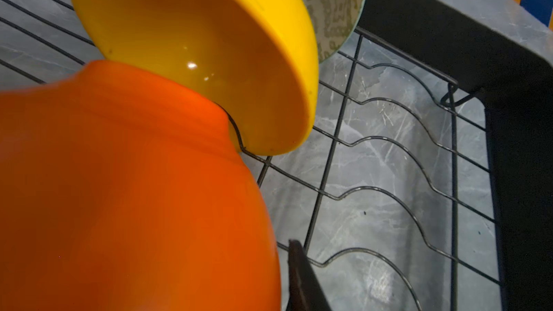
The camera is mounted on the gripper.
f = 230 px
In the tool frame, what is the left/right and up/down move toward the dish rack at x=507, y=78, in centimetres? Write numbers in words. -> nineteen centimetres to the right, three centimetres up
How far past the fingertips, in the pointing direction, is the dish rack at x=507, y=78, in centimetres? Write numbers in words. -> twelve centimetres
